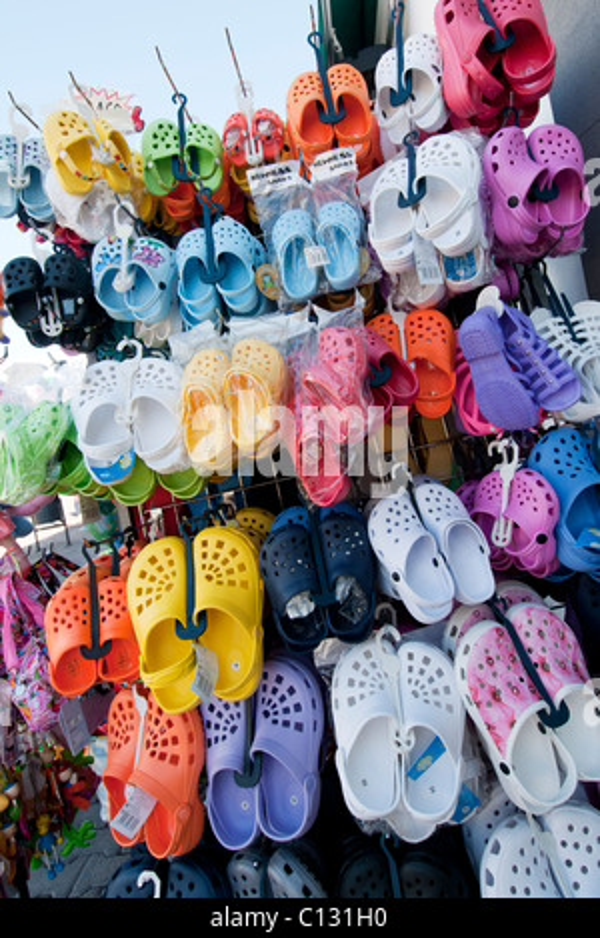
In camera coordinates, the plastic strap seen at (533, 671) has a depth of 75.9 centimeters.
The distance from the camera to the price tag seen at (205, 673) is 75.2 centimeters.
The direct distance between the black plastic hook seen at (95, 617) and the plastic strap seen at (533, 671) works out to 59.0 centimeters.
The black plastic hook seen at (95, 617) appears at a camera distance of 83.8 centimeters.
